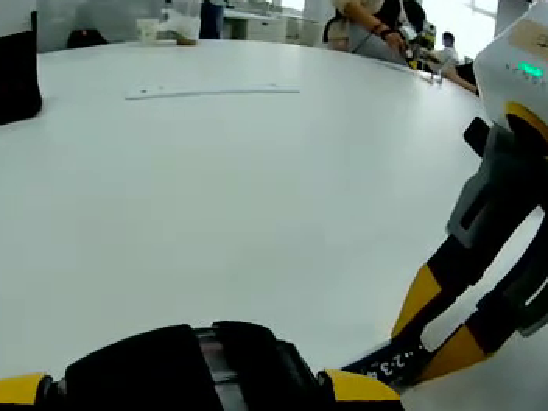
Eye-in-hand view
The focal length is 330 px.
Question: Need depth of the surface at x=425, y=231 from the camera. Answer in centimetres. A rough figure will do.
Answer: 30

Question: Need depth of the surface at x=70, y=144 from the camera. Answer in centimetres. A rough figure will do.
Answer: 31

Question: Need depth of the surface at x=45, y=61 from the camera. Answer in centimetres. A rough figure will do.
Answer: 64

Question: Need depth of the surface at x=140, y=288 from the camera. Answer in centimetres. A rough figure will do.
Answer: 18

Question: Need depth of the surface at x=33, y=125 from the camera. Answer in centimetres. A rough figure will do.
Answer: 33

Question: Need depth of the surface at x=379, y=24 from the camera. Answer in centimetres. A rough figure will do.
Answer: 119

